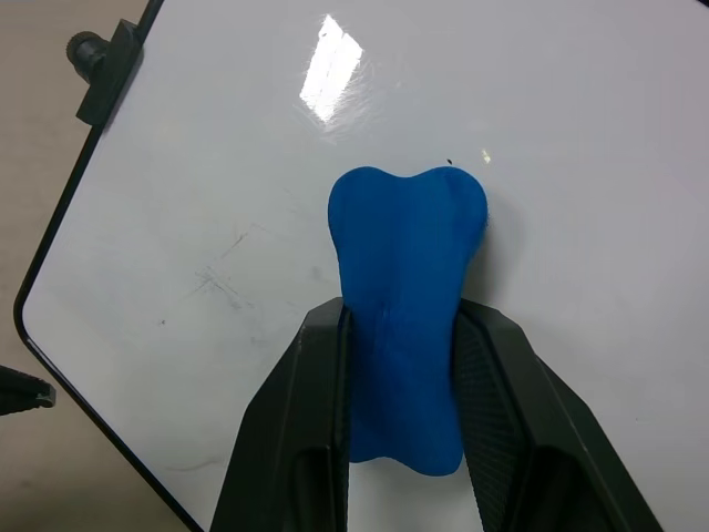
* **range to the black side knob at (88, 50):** 4.9 inches
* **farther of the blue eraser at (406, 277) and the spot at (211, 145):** the spot at (211, 145)
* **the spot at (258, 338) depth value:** 4.9 inches
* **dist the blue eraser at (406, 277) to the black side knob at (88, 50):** 4.5 inches
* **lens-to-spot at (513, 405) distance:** 2.5 inches
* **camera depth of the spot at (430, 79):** 4.0 inches
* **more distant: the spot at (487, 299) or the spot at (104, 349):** the spot at (104, 349)
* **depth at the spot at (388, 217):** 3.4 inches
